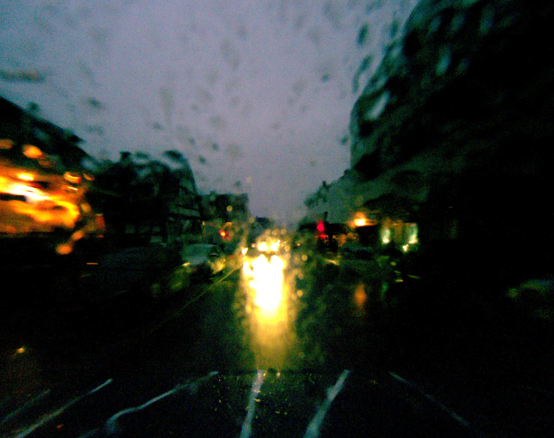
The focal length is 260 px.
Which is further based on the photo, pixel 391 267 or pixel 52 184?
pixel 391 267

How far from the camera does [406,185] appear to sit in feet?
39.8

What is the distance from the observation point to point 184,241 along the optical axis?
2154 cm

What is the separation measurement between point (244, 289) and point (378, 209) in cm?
1012

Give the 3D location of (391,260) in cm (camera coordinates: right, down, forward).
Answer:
(686, 254, 1562)

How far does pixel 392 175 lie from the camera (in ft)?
44.1

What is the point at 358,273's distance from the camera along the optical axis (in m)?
13.2

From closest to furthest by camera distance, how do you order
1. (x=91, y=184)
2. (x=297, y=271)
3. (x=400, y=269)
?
(x=400, y=269) → (x=91, y=184) → (x=297, y=271)

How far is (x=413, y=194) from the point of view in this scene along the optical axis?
1175 centimetres

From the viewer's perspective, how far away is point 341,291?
8566 mm

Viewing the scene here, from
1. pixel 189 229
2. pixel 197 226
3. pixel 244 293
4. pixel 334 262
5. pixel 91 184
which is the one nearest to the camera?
pixel 244 293

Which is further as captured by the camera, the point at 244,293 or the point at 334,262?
the point at 334,262

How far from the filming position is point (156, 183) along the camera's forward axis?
1952 centimetres

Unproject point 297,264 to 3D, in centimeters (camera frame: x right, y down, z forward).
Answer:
(149, 336, 1853)

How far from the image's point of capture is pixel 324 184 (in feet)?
179

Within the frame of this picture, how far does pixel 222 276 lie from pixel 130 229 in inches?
416

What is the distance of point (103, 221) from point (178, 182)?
8.18 meters

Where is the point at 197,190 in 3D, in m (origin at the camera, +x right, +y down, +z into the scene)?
(-7.68, -2.70, 24.65)

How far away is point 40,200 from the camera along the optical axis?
9.60m

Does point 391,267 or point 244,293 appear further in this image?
point 391,267

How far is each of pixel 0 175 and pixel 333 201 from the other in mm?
36938

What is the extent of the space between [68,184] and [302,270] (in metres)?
11.5

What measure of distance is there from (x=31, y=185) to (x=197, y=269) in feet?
22.9
